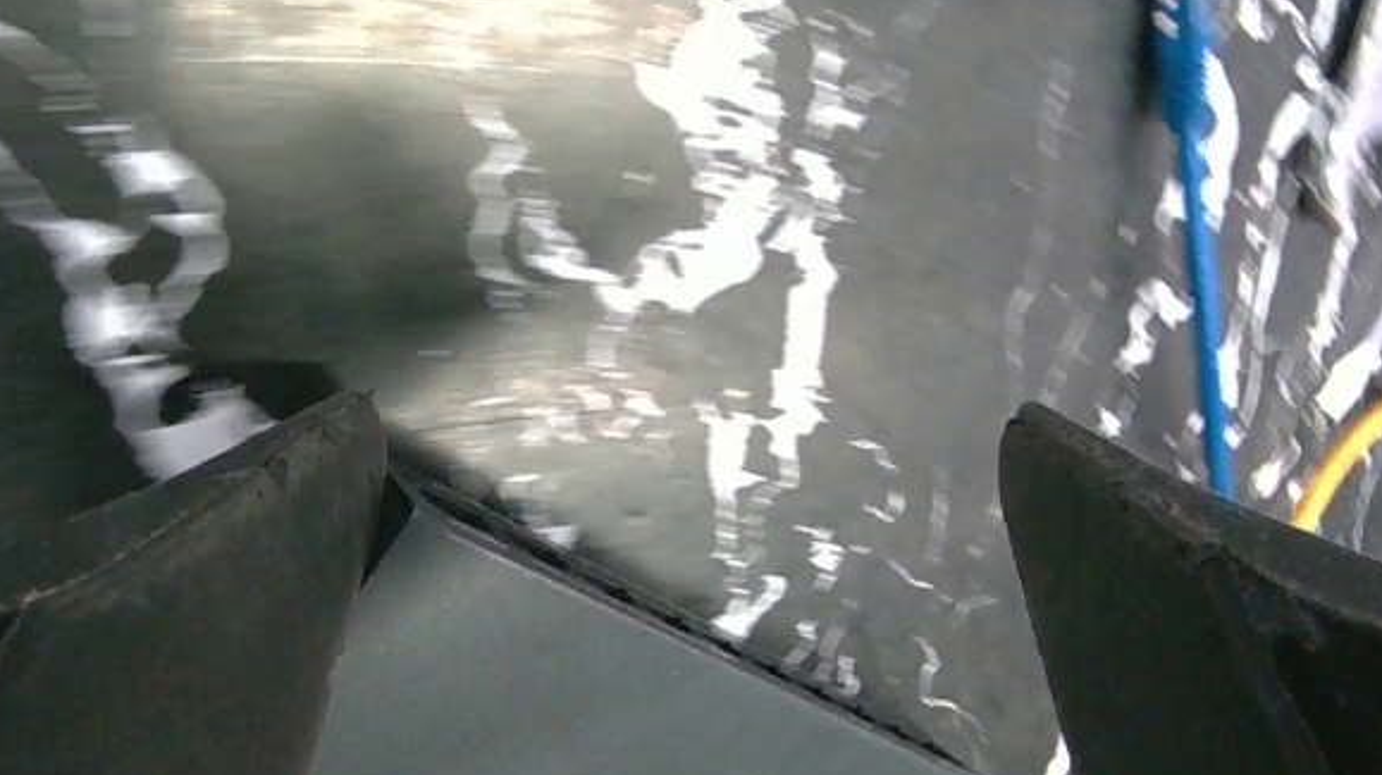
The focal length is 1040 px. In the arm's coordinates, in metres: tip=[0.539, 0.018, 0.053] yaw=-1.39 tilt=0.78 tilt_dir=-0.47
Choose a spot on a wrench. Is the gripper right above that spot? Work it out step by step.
Wrench: pixel (1380, 96)
Spot straight below the gripper: (591, 342)
Error right in the picture ≈ 0.222 m
Error up in the picture ≈ 0.033 m
Picture right, in the arm's axes = (cos(yaw), sin(yaw)) = (cos(-1.39), sin(-1.39)) = (0.180, -0.984)
Picture up, in the arm's axes = (-sin(yaw), cos(yaw)) = (0.984, 0.180)
Move = error right × picture right + error up × picture up = 0.222 × (0.180, -0.984) + 0.033 × (0.984, 0.180) = (0.072, -0.213) m
Target = tip + move = (0.539, 0.018) + (0.072, -0.213) = (0.611, -0.195) m
Length of the move = √(0.072² + (-0.213)²) = 0.225 m
Lined up (within 0.02 m)? 0.225 ≥ 0.02, so no
